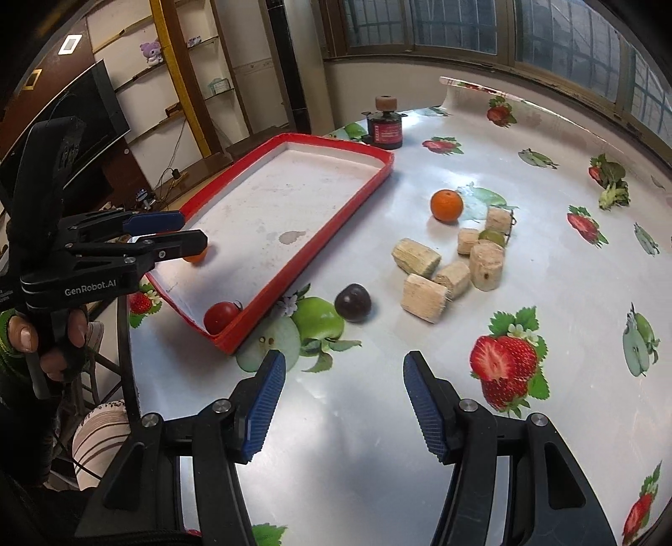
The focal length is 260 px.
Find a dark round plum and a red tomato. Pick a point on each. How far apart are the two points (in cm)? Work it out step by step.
Dark round plum: at (353, 303), depth ≈ 18.9 cm
Red tomato: at (221, 316), depth ≈ 18.6 cm
Gap in the image plane ≈ 10.4 cm
Depth gap = 18.9 - 18.6 = 0.3 cm
Distance = √(gap in the image plane² + depth gap²) = √(10.4² + 0.3²) = 10.4 cm
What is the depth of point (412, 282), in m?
0.182
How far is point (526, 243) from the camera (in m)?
0.223
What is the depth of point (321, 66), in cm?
138.6
